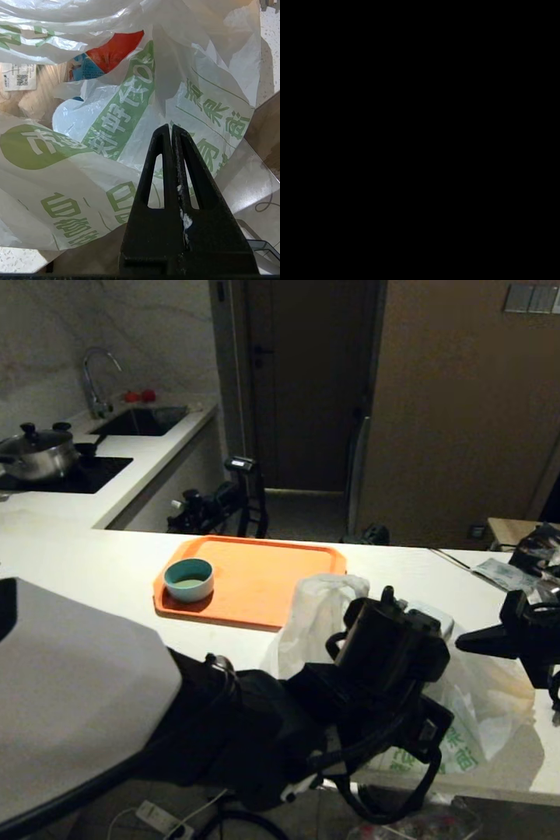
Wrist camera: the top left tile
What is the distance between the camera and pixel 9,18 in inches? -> Depth: 9.0 in.
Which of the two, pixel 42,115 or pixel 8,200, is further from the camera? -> I think pixel 42,115.
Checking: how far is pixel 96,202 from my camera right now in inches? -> Pixel 96,202 sits about 7.2 in away.
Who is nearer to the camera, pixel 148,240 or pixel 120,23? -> Pixel 148,240 is in front.
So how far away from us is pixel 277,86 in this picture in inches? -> Its depth is about 12.4 in.
